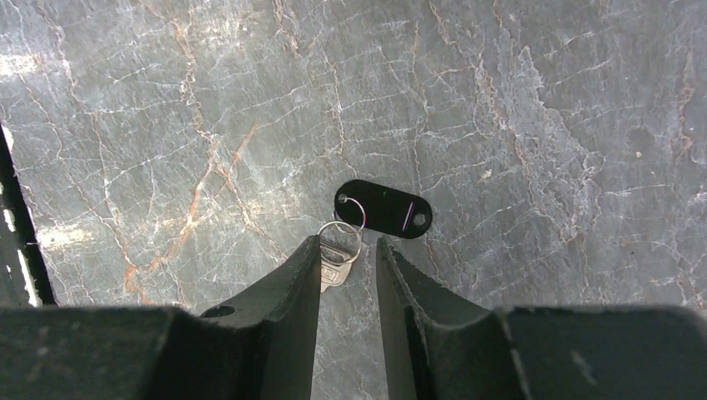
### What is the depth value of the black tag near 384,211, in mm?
174mm.

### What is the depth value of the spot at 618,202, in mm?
177mm.

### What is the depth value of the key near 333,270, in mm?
181mm.

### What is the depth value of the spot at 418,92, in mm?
166mm.

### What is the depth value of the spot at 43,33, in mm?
160mm.

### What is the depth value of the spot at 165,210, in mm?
175mm.

